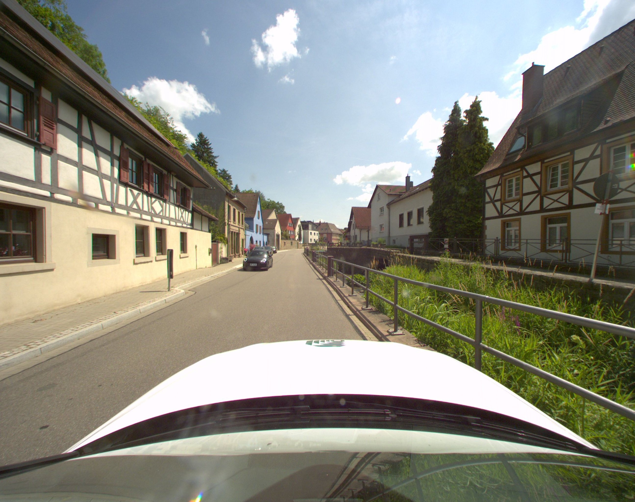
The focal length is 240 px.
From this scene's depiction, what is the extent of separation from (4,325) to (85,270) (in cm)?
208

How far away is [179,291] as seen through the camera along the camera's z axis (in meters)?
8.08

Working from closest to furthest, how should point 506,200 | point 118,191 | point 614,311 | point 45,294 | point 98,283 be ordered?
point 614,311 < point 45,294 < point 98,283 < point 118,191 < point 506,200

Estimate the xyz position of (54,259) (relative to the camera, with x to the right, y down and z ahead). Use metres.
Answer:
(-6.11, 0.22, 5.43)

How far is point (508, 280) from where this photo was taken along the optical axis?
6883 millimetres

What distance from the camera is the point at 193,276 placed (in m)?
11.8

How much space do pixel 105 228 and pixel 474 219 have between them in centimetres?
2118

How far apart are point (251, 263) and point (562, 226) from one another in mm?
17494

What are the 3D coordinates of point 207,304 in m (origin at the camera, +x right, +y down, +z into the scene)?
(-3.22, 1.52, 6.66)

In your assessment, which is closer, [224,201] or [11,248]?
[11,248]

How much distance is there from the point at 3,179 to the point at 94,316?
309 centimetres

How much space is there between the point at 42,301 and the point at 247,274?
9.26 meters

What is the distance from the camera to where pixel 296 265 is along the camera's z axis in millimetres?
21264

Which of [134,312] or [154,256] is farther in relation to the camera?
[154,256]

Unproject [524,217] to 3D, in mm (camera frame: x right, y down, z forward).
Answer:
(11440, -1801, 13393)

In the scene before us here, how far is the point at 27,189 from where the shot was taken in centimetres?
505

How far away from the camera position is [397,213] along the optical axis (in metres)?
32.5

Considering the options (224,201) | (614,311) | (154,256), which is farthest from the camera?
(224,201)

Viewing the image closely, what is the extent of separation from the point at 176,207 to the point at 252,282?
5957 millimetres

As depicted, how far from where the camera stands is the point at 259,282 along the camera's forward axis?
1093cm

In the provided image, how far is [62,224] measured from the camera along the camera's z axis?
18.5 feet

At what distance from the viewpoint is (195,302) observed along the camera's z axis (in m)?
7.07

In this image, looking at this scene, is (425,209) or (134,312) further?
(425,209)
